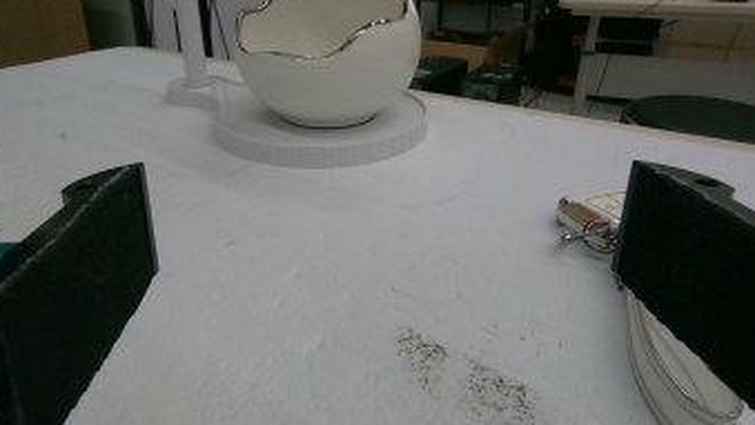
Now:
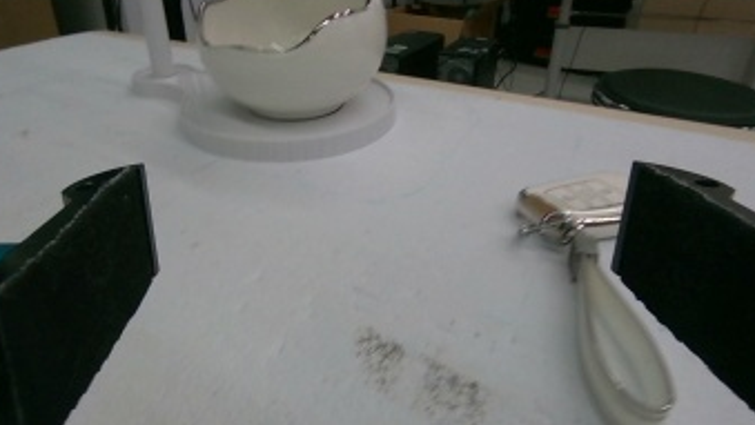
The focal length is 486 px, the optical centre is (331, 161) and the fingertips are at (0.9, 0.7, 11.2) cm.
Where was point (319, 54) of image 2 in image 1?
[354, 62]
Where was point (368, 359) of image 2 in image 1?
[410, 358]
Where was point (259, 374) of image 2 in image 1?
[299, 369]
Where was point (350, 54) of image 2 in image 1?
[384, 63]
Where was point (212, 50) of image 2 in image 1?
[249, 56]
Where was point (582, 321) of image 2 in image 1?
[634, 330]
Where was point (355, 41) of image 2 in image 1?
[389, 50]
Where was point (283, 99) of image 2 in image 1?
[318, 106]
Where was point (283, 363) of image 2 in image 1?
[323, 359]
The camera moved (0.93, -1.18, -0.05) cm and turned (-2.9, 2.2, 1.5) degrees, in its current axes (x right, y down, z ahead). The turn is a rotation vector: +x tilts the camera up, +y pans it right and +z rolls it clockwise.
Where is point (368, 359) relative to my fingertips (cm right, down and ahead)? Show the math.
In image 1: (410, 358)
Lens distortion: small
With the camera's turn undone = (410, 358) rotated by (2.9, -2.2, -1.5) degrees = (394, 327)
Parallax in y = 327 - 359 = -32 px
Pixels from centre = 327 - 161 = 166 px
Depth = (focal length * move down - pixels from centre * move ahead) / parallax = (486 * (-1.18) - 166 * (-0.05)) / (-32) = (-573.48 - (-8.3)) / (-32) = -565.18 / (-32) = 17.7 cm
Right of the camera = (x - centre x) * depth / focal length = (368 - 331) * 17.7 / 486 = 1.3 cm
Down from the camera = (y - centre y) * depth / focal length = (359 - 161) * 17.7 / 486 = 7.2 cm
Offset = (right, down, depth) - fingertips = (1.3, 7.2, 17.7) - (0.9, 0.7, 11.2) = (0.4, 6.5, 6.5) cm
Would the fingertips close on that exact spot? no
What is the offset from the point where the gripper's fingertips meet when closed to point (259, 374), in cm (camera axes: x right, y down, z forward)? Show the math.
In image 1: (299, 369)
Lens distortion: small
With the camera's turn undone = (299, 369) rotated by (2.9, -2.2, -1.5) degrees = (286, 342)
Parallax in y = 342 - 374 = -32 px
Pixels from centre = 342 - 161 = 181 px
Depth = (focal length * move down - pixels from centre * move ahead) / parallax = (486 * (-1.18) - 181 * (-0.05)) / (-32) = (-573.48 - (-9.05)) / (-32) = -564.43 / (-32) = 17.6 cm
Right of the camera = (x - centre x) * depth / focal length = (259 - 331) * 17.6 / 486 = -2.6 cm
Down from the camera = (y - centre y) * depth / focal length = (374 - 161) * 17.6 / 486 = 7.7 cm
Offset = (right, down, depth) - fingertips = (-2.6, 7.7, 17.6) - (0.9, 0.7, 11.2) = (-3.5, 7.0, 6.4) cm
Would the fingertips close on that exact spot? no
